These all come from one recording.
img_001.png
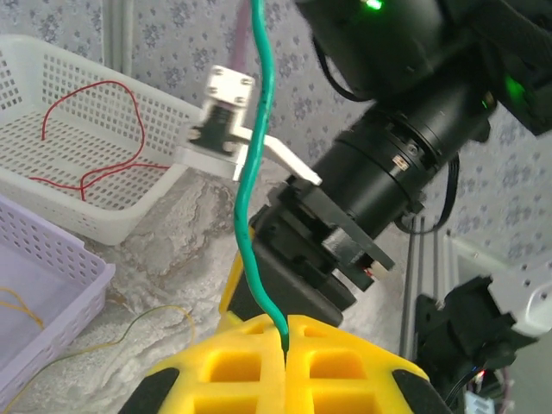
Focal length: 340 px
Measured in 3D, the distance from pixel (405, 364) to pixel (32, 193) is 0.38 m.
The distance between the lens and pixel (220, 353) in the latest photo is 0.07 m.
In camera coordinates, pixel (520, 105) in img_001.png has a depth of 0.16 m.
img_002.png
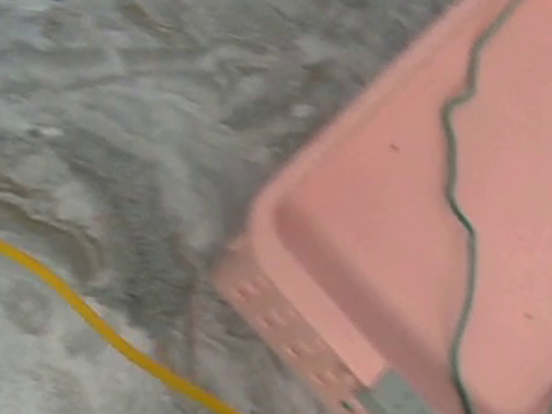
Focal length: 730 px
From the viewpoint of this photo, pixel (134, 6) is 0.32 m away.
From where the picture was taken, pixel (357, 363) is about 0.21 m away.
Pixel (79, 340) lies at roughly 0.27 m from the camera.
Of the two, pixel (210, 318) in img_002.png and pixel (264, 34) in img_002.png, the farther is pixel (264, 34) in img_002.png.
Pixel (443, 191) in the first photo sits 0.67 m from the camera.
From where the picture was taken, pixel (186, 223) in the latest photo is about 0.30 m away.
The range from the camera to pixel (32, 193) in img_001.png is 0.33 m.
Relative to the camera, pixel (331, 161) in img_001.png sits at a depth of 0.19 m.
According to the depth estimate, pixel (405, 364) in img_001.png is 0.06 m from the camera.
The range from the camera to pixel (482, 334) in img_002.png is 0.33 m.
